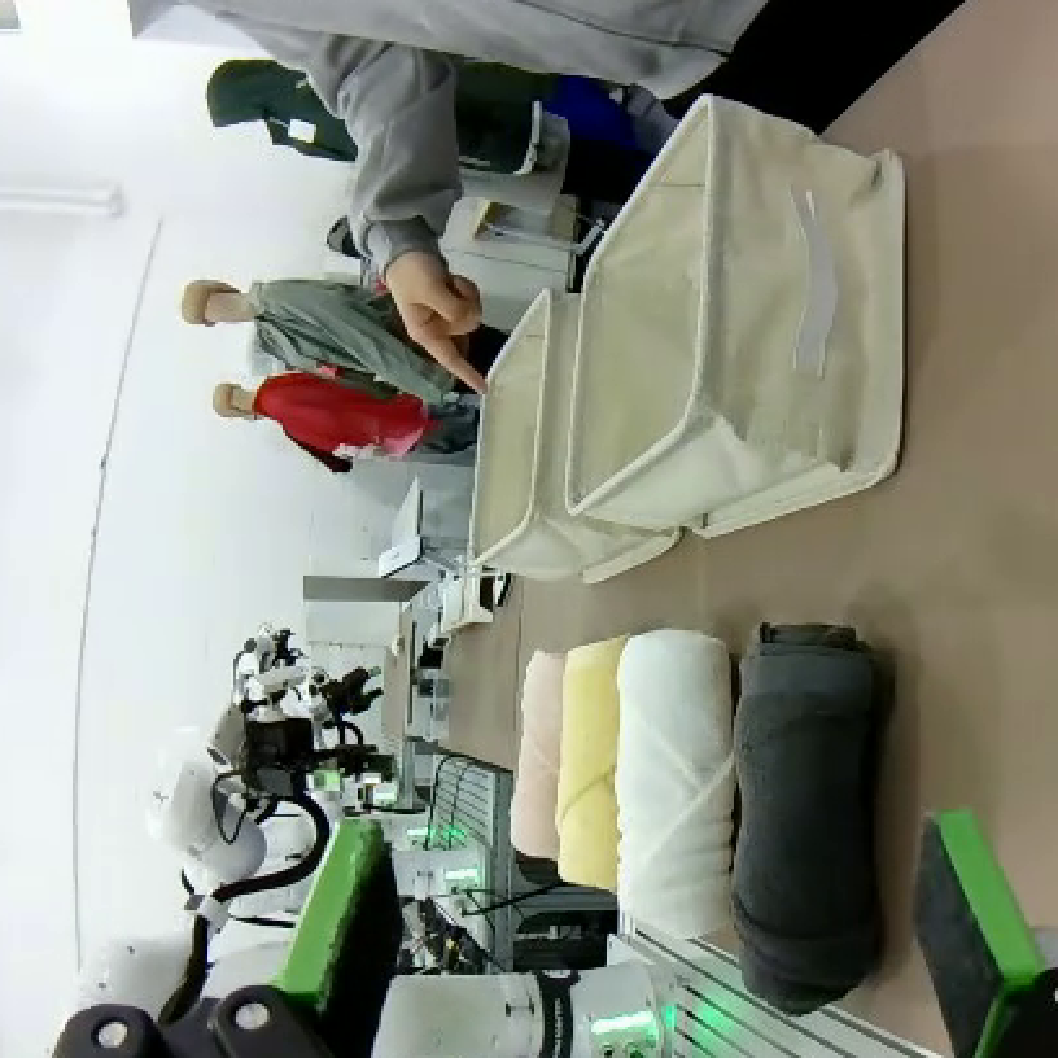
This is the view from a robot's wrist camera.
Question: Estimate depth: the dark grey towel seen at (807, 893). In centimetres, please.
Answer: It's 46.9 cm away.

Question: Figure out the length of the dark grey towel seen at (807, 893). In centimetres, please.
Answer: 21.2 cm or so.

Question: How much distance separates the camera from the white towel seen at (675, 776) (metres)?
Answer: I'd say 0.639 m.

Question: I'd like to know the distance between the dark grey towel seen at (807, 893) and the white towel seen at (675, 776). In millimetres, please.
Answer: 186 mm

